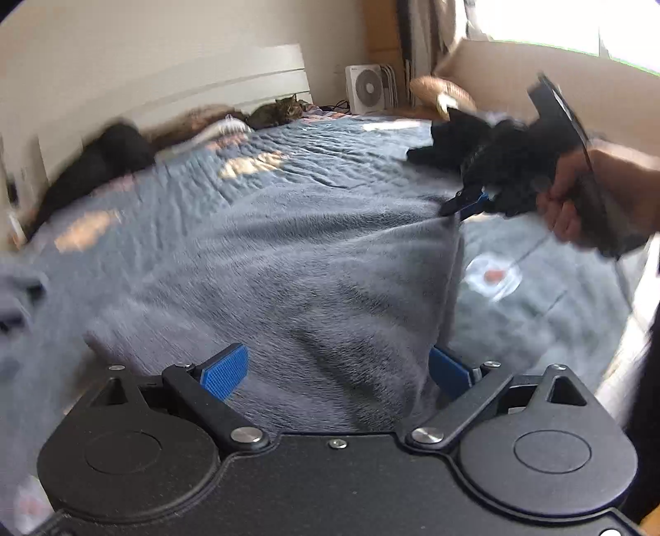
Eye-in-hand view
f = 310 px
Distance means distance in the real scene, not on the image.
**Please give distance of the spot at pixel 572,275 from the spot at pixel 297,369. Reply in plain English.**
The vector from the spot at pixel 572,275 to the spot at pixel 297,369 has a length of 31.8 centimetres.

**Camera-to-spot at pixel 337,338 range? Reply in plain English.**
Relative to the camera, the spot at pixel 337,338 sits at a depth of 20.1 centimetres.

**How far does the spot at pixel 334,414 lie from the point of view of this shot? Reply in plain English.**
Seen from the camera, the spot at pixel 334,414 lies at a depth of 15.5 centimetres.

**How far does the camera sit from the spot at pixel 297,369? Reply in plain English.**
Seen from the camera, the spot at pixel 297,369 lies at a depth of 18.5 centimetres.

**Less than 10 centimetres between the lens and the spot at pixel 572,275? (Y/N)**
N

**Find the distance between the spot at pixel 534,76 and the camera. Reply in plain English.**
The z-distance from the camera to the spot at pixel 534,76 is 107.5 centimetres.

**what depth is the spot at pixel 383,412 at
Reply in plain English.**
The distance between the lens and the spot at pixel 383,412 is 15.6 centimetres.

